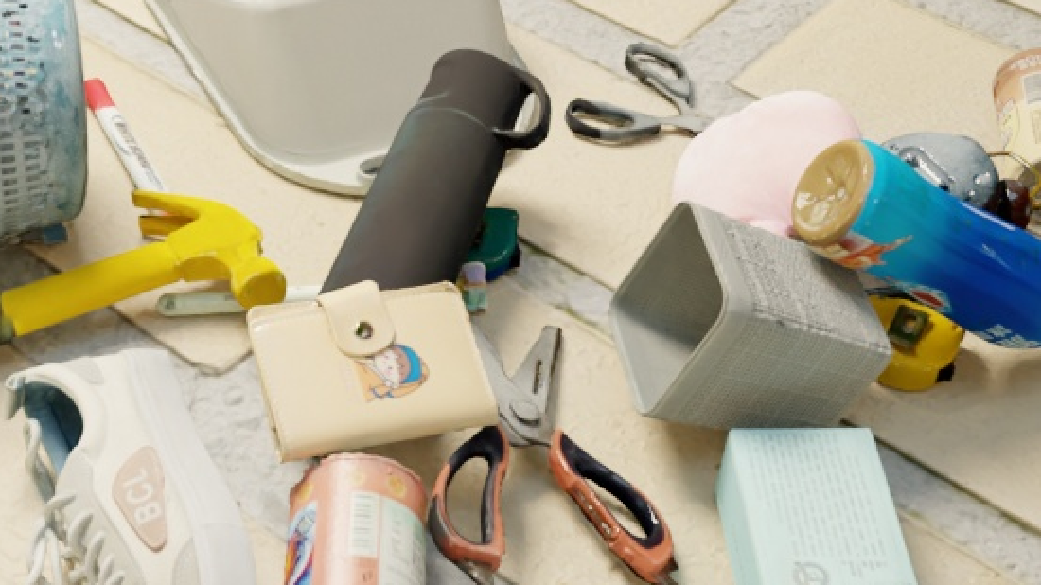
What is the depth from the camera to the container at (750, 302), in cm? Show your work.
Edge pixels: (612, 333), (885, 333)
True size across the line of sight: about 14.5 cm
Apparent size = 885 - 612 = 273 px
Focal length: about 1740 px
Distance from the camera = focal length * true size / apparent size = 1740 * 14.5 / 273 = 92.4 cm
